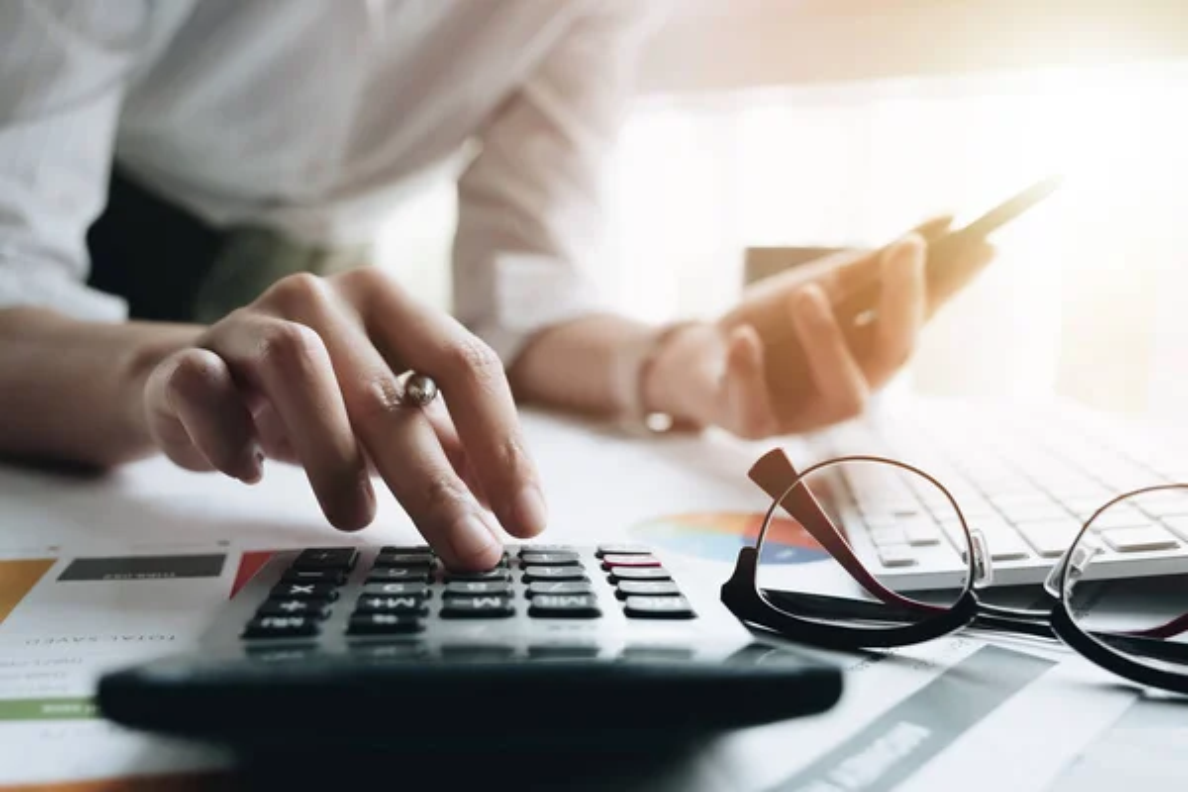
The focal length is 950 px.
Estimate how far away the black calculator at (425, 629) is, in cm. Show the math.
Opposite edges: (98, 680), (845, 680)
True size ≈ 12.8 cm
Apparent size = 845 - 98 = 747 px
Depth = focal length * true size / apparent size = 950 * 12.8 / 747 = 16.3 cm
